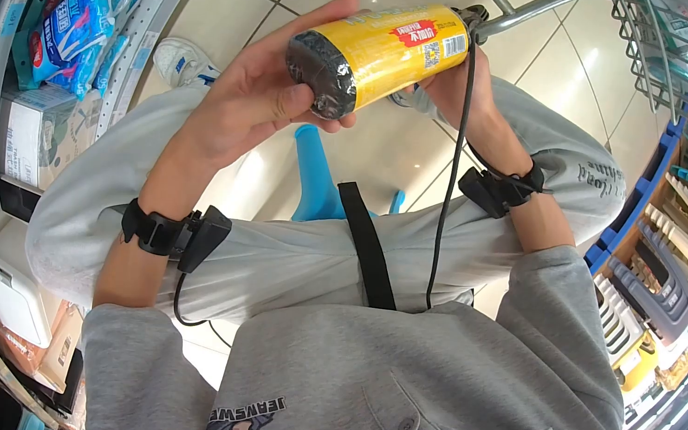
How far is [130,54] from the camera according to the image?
0.362 metres

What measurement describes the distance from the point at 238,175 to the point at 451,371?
655 millimetres

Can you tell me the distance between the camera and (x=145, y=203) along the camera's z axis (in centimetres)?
19.2

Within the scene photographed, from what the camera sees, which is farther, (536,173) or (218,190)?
(218,190)

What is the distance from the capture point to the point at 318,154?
59.8 cm

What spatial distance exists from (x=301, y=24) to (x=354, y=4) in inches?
1.41

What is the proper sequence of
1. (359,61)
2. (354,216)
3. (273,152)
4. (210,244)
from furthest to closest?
1. (273,152)
2. (354,216)
3. (210,244)
4. (359,61)

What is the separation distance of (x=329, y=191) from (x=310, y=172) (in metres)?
0.076

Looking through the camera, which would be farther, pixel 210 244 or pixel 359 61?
pixel 210 244

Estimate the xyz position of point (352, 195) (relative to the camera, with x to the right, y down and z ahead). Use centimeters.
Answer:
(1.4, -3.1, 44.8)

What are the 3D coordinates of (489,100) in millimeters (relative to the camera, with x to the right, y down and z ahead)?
(132, -105, 222)

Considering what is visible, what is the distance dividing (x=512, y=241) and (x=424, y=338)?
21.2 cm

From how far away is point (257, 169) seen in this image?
69.8cm

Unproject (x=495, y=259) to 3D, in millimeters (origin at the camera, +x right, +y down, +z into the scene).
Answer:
(213, 60, 359)

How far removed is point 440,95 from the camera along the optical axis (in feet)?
0.862

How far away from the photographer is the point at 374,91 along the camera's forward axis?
0.157 meters

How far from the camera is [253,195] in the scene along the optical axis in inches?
28.56

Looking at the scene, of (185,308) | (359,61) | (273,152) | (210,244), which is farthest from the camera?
(273,152)

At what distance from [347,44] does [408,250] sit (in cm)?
27.3

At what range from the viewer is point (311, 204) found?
50.4 centimetres

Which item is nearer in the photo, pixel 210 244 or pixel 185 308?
pixel 210 244

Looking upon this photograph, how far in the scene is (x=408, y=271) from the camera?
36.4 centimetres

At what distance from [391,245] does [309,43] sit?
0.898ft
